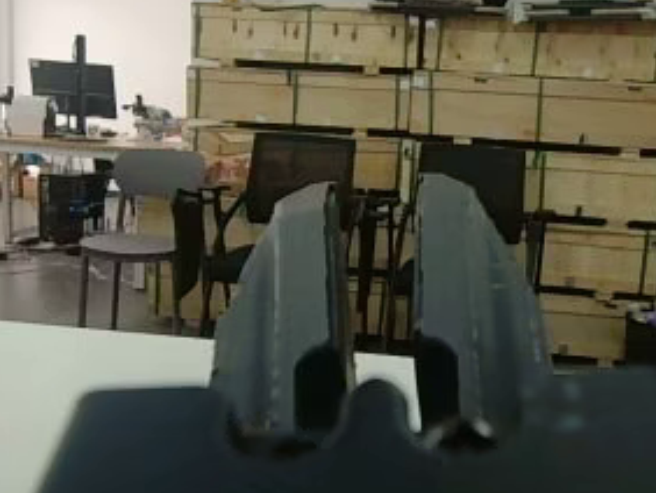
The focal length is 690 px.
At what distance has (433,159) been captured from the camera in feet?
8.825

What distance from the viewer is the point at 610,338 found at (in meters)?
2.628

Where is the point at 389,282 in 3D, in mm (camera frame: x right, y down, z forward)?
(231, 134, 2556)

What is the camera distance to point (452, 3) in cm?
290.1

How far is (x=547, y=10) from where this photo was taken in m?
2.723

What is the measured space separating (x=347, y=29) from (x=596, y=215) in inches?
55.33

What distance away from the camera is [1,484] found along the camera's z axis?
0.398m

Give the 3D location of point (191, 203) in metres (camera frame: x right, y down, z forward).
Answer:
(-0.474, -0.152, 2.475)

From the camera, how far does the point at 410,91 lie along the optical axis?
294.6 centimetres

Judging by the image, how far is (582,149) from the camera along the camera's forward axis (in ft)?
8.716

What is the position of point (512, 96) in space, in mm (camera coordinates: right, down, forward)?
(756, -614, 2749)

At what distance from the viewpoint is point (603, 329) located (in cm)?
263.3

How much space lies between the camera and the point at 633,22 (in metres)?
2.702
